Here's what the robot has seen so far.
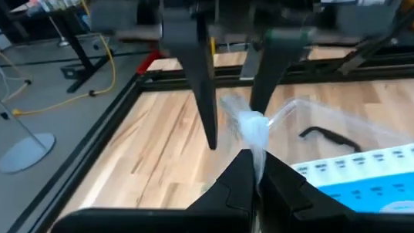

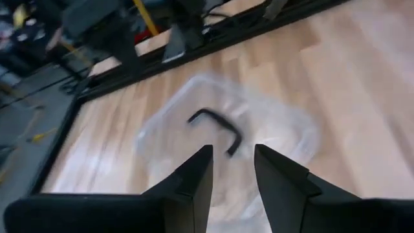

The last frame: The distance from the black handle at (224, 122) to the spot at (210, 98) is 6 centimeters.
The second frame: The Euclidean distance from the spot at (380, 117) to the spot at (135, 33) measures 29 centimeters.
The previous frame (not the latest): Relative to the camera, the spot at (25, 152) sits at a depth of 196 centimeters.
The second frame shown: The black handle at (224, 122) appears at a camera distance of 30 centimeters.
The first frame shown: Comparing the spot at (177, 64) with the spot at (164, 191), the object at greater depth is the spot at (177, 64).
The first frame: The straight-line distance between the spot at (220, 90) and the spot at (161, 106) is 15 centimeters.
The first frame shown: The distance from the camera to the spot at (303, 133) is 45 centimeters.
